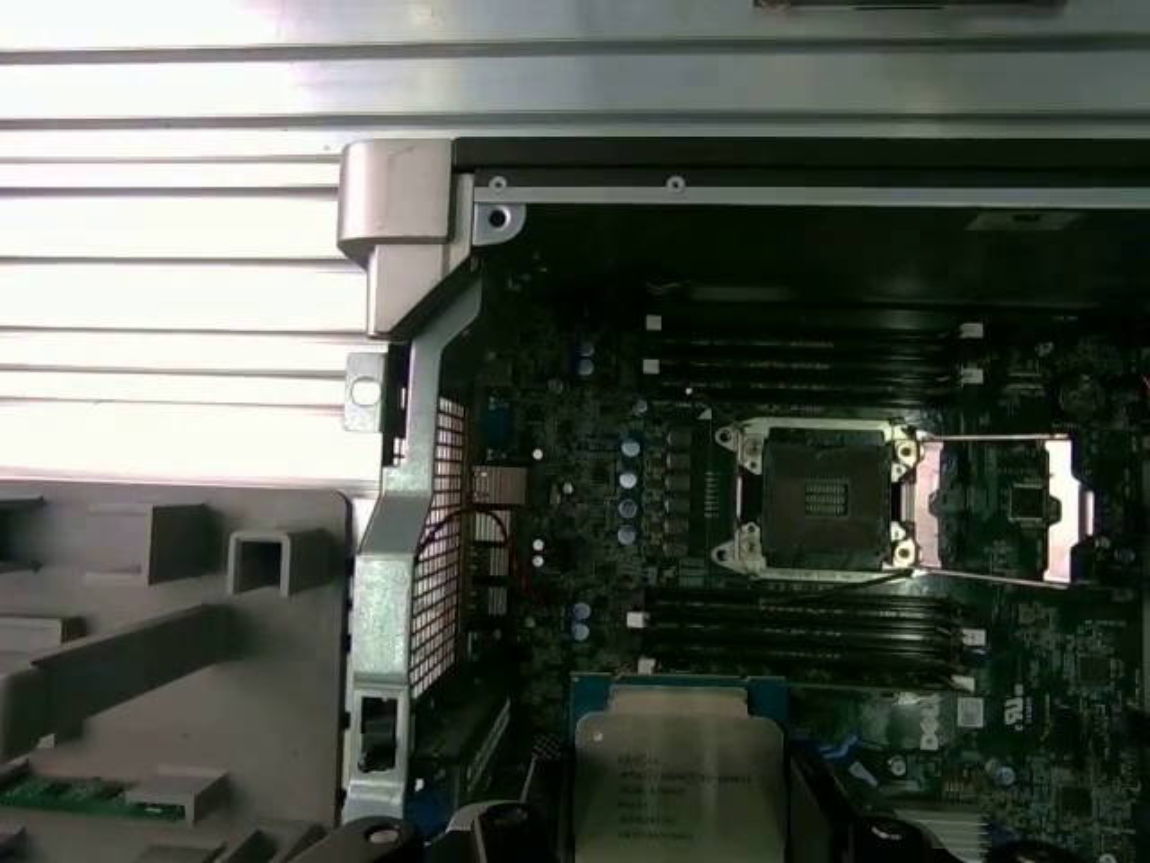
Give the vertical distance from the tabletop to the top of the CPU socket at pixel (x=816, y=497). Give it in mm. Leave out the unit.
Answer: 24
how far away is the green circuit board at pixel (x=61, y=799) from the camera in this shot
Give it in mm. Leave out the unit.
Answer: 346
